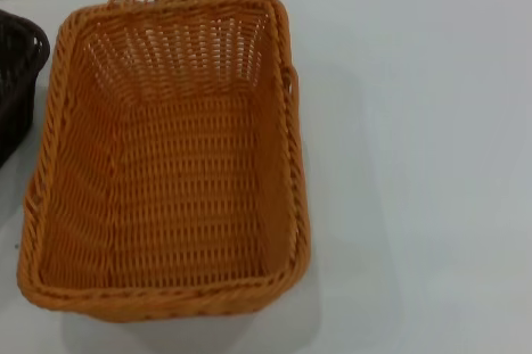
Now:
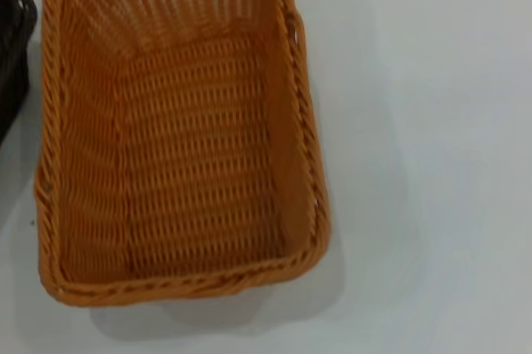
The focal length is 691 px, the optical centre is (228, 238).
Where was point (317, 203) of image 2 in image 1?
[298, 230]
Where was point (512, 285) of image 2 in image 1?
[484, 337]
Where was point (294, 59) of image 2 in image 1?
[287, 107]
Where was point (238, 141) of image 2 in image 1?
[227, 185]
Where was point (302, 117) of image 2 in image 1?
[291, 155]
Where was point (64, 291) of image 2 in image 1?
[39, 294]
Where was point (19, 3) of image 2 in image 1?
[34, 40]
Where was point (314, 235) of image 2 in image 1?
[294, 258]
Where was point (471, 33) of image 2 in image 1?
[453, 109]
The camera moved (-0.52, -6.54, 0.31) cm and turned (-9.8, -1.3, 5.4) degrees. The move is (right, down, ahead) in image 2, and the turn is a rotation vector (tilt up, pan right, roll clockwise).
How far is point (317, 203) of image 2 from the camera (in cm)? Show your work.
In image 1: (298, 230)
Lens distortion: small
Corrected for the turn = (298, 230) rotated by (9.8, 1.3, -5.4) degrees = (309, 103)
Parallax in y = 103 - 203 = -100 px
Pixels from centre = 103 - 238 = -135 px
Depth = (focal length * move down - pixels from centre * move ahead) / parallax = (691 * (-6.54) - (-135) * 0.31) / (-100) = (-4519.14 - (-41.85)) / (-100) = -4477.29 / (-100) = 44.8 cm
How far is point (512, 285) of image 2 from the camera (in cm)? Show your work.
In image 1: (484, 337)
Lens distortion: small
Corrected for the turn = (484, 337) rotated by (9.8, 1.3, -5.4) degrees = (503, 193)
Parallax in y = 193 - 285 = -92 px
Pixels from centre = 193 - 238 = -45 px
Depth = (focal length * move down - pixels from centre * move ahead) / parallax = (691 * (-6.54) - (-45) * 0.31) / (-92) = (-4519.14 - (-13.95)) / (-92) = -4505.19 / (-92) = 49.0 cm
